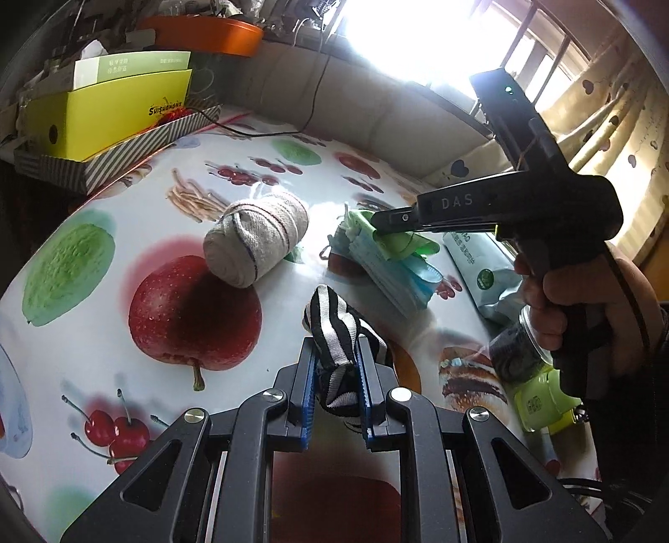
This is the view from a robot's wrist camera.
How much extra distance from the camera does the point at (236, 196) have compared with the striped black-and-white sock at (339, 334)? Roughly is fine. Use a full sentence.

In this image, the point at (236, 196) is behind the striped black-and-white sock at (339, 334) by roughly 112 millimetres.

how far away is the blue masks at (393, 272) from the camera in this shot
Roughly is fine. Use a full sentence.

Along the camera's viewing axis, the blue masks at (393, 272) are 196 millimetres out.

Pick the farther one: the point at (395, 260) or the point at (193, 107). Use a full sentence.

Checking the point at (395, 260) against the point at (193, 107), the farther from the camera turns out to be the point at (193, 107).

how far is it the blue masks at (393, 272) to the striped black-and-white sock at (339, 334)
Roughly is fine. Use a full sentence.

From the blue masks at (393, 272) to the striped black-and-white sock at (339, 334) it is 98 millimetres.

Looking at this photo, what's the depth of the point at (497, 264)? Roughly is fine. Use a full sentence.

As far as I can tell, the point at (497, 264) is 246 millimetres from the camera.

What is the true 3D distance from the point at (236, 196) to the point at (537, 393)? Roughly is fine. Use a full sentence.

The distance of the point at (236, 196) from the point at (537, 393) is about 338 millimetres.

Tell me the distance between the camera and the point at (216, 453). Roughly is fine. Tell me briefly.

The depth at the point at (216, 453) is 60 millimetres.

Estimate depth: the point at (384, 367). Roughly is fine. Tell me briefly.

The point at (384, 367) sits 99 millimetres from the camera.

